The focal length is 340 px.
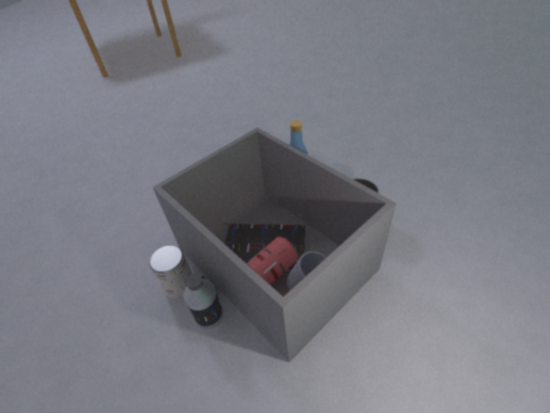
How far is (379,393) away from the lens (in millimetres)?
619

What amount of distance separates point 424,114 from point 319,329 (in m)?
0.918

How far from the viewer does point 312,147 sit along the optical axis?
1.153 meters

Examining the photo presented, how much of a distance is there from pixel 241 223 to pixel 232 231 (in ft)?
0.161

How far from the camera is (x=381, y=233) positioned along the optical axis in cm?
67.1

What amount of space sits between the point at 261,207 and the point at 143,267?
345 millimetres

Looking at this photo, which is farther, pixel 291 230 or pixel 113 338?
pixel 291 230

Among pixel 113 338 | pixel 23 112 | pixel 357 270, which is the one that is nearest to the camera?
pixel 357 270

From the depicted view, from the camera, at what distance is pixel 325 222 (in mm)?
842

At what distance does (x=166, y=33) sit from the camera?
6.779 feet

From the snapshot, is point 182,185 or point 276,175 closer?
point 182,185

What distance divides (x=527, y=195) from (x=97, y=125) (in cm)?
148.9

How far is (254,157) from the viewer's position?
893 mm

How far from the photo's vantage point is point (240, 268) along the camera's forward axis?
1.862 ft

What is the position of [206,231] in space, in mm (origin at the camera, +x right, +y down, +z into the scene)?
(-126, 47, 629)

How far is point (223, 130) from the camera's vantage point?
4.157 feet

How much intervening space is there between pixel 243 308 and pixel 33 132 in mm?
1218

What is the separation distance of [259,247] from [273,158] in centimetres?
22.5

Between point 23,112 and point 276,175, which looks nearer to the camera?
point 276,175

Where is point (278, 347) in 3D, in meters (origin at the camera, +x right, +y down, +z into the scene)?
(0.008, 0.273, 0.663)

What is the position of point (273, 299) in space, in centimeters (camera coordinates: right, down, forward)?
(-0.2, 14.3, 52.4)

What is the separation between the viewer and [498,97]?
1.286 m

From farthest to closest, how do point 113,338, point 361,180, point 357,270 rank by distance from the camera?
point 361,180, point 113,338, point 357,270
